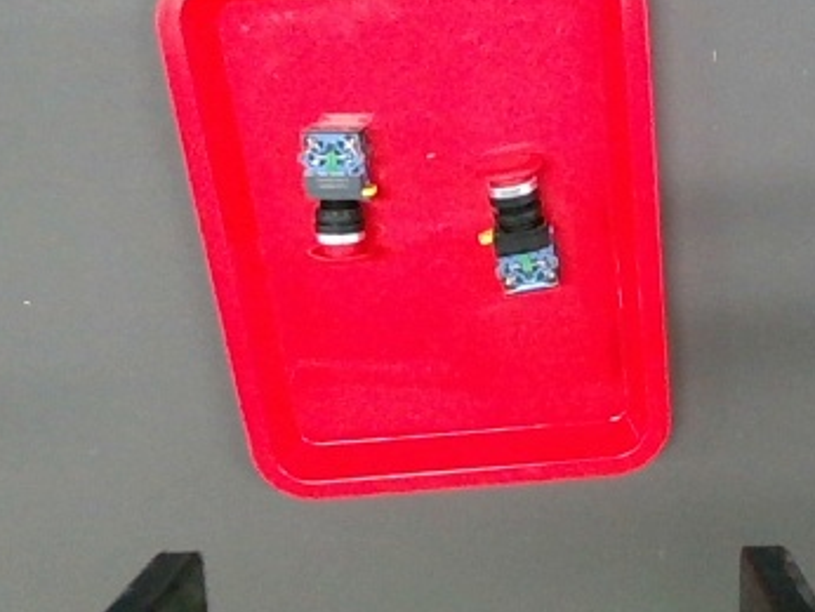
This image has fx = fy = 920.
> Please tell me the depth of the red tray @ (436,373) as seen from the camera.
Around 23.2 inches.
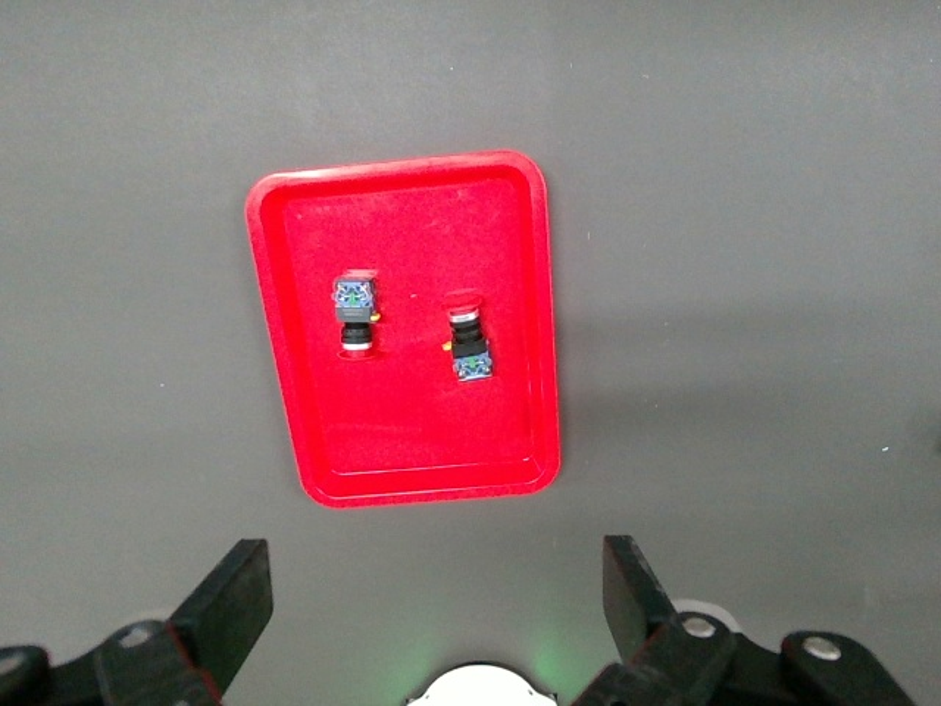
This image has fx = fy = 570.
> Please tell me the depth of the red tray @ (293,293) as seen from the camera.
Around 21.5 inches.
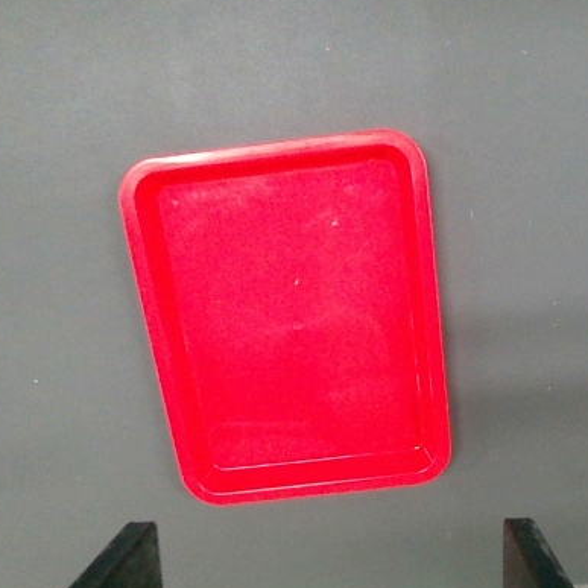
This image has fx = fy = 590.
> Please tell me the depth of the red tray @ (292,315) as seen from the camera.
Around 22.0 inches.
